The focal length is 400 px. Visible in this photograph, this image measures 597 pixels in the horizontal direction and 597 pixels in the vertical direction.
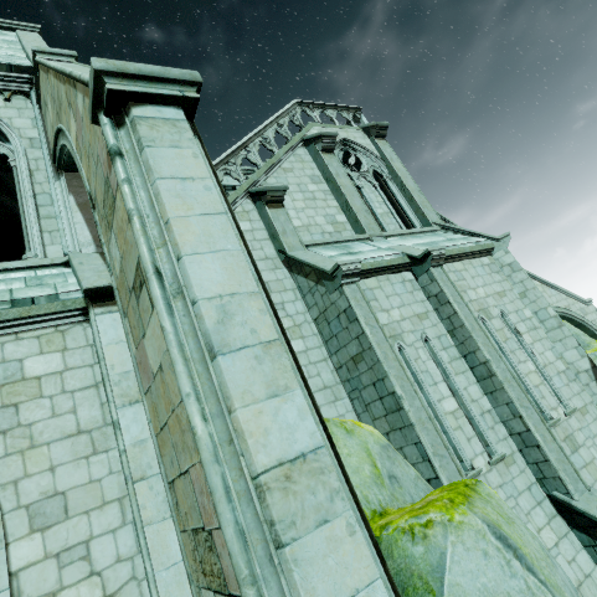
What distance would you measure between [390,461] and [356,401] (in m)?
4.74

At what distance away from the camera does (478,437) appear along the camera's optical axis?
941 centimetres

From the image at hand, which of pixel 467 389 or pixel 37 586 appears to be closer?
pixel 37 586

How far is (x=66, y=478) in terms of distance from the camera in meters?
5.21

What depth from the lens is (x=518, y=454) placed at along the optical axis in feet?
31.9

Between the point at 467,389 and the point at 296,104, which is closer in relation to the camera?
the point at 467,389

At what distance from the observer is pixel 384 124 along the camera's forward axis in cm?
1553

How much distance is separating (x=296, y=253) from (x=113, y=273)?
649cm

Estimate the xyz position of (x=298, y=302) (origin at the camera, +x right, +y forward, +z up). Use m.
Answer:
(-0.03, 10.34, -0.08)

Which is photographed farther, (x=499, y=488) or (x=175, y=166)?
(x=499, y=488)

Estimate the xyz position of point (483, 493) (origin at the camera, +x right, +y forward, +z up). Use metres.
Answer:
(1.66, 3.88, -1.76)

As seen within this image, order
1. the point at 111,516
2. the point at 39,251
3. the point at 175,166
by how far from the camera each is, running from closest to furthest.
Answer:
1. the point at 175,166
2. the point at 111,516
3. the point at 39,251

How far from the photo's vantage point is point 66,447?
5360 mm

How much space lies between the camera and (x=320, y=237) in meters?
11.9

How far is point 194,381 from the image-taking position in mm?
2505

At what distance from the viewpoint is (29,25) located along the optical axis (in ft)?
41.8

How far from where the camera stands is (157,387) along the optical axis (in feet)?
11.0

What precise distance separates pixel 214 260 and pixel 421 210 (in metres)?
13.0

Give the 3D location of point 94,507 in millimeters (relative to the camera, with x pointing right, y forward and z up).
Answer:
(-2730, 5210, -2781)

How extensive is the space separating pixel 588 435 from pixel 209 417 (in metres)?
12.2

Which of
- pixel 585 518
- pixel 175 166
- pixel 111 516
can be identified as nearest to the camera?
pixel 175 166

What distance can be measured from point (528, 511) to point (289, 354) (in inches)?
345

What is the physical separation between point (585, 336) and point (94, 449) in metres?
14.8
